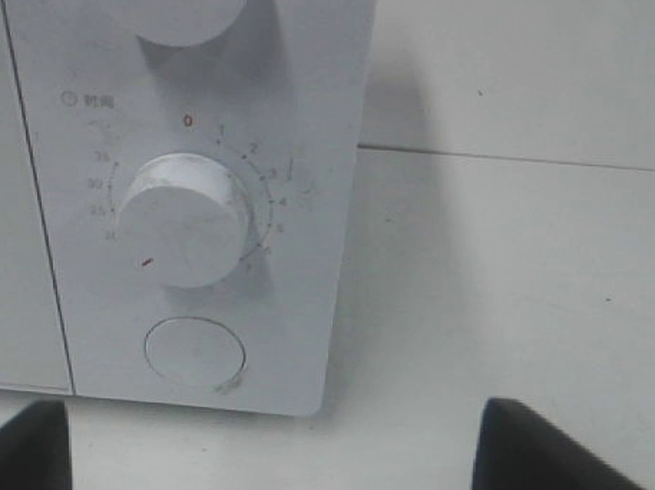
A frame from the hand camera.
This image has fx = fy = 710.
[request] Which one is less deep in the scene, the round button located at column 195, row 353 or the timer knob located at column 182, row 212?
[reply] the timer knob
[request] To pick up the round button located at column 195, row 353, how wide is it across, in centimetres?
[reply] approximately 3.6 cm
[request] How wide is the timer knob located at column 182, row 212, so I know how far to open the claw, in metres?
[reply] approximately 0.036 m
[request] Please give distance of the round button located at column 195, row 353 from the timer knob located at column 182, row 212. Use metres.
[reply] approximately 0.073 m
